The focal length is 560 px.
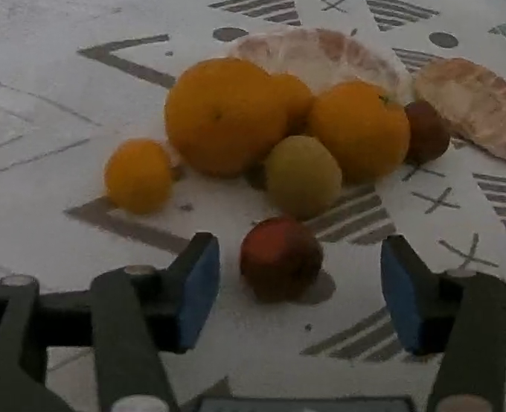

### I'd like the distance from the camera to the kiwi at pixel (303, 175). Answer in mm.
182 mm

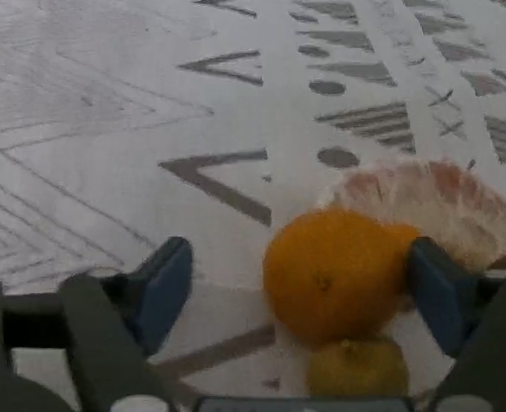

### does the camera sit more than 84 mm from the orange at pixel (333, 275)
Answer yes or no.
yes

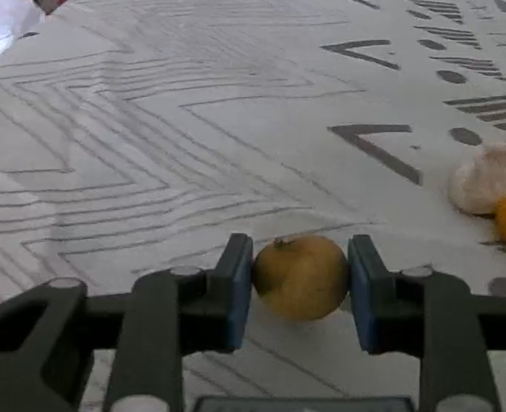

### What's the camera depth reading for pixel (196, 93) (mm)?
245 mm

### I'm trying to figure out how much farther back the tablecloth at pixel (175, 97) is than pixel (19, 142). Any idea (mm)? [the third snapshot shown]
37 mm

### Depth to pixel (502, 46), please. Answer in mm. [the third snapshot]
351 mm

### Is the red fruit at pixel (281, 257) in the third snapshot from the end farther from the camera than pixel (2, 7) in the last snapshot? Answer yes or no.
no

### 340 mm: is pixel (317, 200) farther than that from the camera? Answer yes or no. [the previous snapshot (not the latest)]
no

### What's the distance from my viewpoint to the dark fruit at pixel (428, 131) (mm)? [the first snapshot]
213 mm

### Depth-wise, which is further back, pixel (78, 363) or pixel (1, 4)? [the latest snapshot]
pixel (1, 4)

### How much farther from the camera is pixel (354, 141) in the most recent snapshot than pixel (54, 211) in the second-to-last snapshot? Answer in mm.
54 mm

